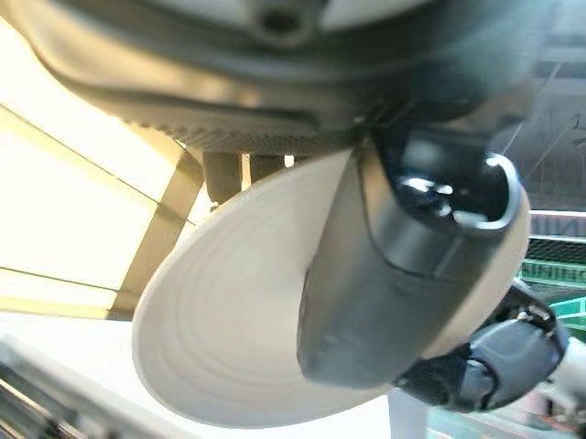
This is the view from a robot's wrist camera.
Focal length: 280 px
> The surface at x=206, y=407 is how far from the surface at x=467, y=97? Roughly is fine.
Around 19 cm, point to point.
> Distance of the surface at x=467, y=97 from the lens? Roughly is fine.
Its depth is about 5 cm.
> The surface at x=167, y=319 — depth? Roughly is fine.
12 cm.
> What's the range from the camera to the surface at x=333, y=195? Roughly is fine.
The depth is 8 cm.
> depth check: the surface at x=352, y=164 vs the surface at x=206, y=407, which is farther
Farther: the surface at x=206, y=407
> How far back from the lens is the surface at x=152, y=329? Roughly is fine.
Maybe 12 cm.
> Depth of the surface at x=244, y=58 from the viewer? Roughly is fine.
About 4 cm.
